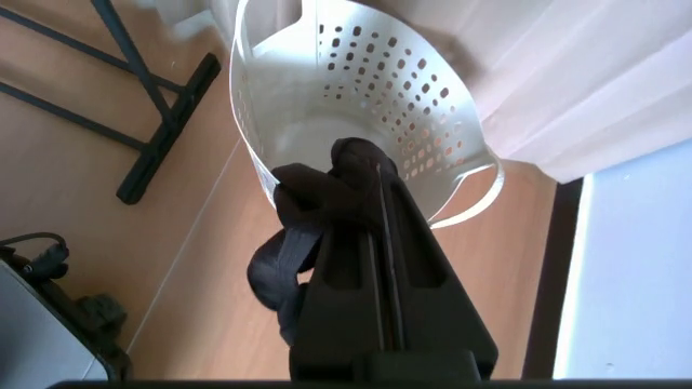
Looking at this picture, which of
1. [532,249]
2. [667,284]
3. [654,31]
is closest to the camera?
[654,31]

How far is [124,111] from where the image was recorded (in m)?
0.806

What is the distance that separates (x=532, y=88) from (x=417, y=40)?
0.275 meters

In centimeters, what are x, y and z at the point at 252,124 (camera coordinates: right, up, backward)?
(-15.9, 12.4, -61.7)

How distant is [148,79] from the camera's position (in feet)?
2.070

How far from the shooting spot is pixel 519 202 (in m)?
0.945

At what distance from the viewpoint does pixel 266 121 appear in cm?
74.1

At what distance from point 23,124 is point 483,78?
39.08 inches

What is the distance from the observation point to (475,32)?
2.181ft

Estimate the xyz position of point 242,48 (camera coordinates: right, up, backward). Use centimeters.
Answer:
(-14.9, 22.0, -52.2)

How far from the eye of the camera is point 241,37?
507mm

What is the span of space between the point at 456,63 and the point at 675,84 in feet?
1.207

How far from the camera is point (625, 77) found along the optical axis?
0.603m

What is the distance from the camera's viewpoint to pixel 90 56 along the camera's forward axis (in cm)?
82.7

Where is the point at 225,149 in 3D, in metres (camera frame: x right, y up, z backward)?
(-0.277, 0.109, -0.829)

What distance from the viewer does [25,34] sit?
81.2 cm

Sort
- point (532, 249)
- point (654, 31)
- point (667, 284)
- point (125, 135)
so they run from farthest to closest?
1. point (532, 249)
2. point (125, 135)
3. point (667, 284)
4. point (654, 31)

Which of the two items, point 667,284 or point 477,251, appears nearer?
point 667,284

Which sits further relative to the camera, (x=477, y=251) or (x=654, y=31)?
(x=477, y=251)

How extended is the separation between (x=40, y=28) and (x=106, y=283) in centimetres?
61.6

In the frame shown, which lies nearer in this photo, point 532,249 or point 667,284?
point 667,284

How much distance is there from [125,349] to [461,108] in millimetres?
775

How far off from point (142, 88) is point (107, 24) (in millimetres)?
361
